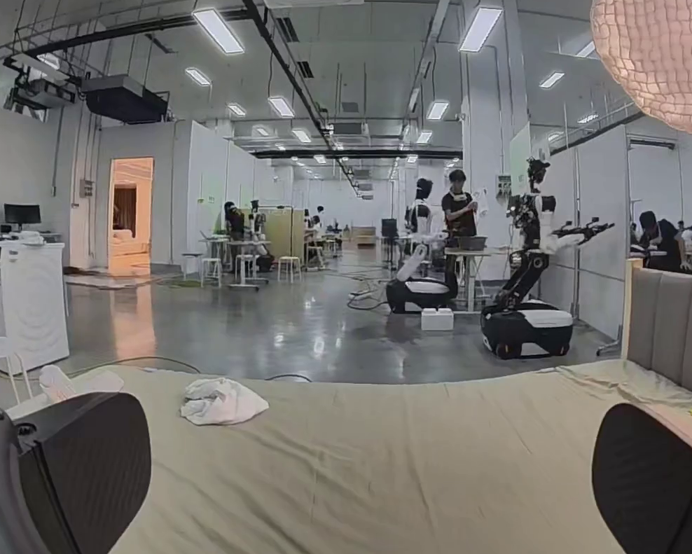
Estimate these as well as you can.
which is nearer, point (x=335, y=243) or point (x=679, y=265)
Point (x=679, y=265).
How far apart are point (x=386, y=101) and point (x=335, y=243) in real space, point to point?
Somewhere around 3.24 metres.
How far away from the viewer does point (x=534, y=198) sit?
About 2.69 metres from the camera.
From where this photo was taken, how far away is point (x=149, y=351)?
Close to 3.02 metres.
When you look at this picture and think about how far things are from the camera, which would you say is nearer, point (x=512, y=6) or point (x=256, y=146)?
It looks like point (x=512, y=6) is nearer.
